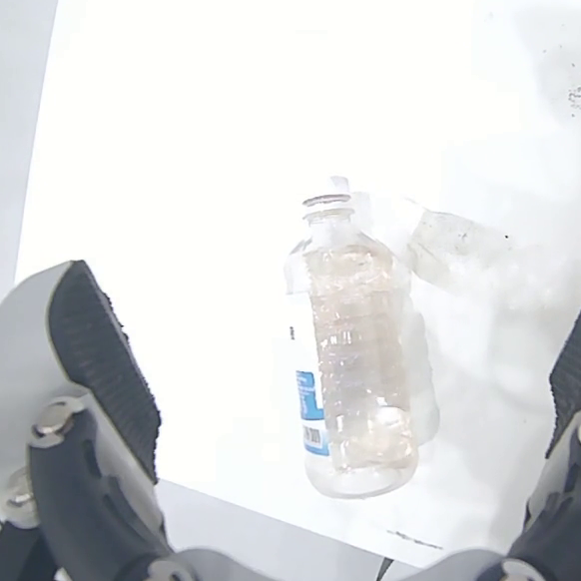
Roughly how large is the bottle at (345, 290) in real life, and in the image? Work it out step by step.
Real size: about 19.7 cm
Edge pixels: (338, 177), (360, 496)
Size in the image = sqrt((360 - 338)^2 + (496 - 177)^2) = 320 px
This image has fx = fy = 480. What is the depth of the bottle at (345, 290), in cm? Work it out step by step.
Distance = focal length * real size / size in the image = 480 * 19.7 / 320 = 29.6 cm
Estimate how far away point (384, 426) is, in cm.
26.5
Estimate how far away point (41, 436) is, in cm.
8.1
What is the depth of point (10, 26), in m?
1.139
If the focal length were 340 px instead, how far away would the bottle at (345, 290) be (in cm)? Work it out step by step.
Distance = focal length * real size / size in the image = 340 * 19.7 / 320 = 20.9 cm
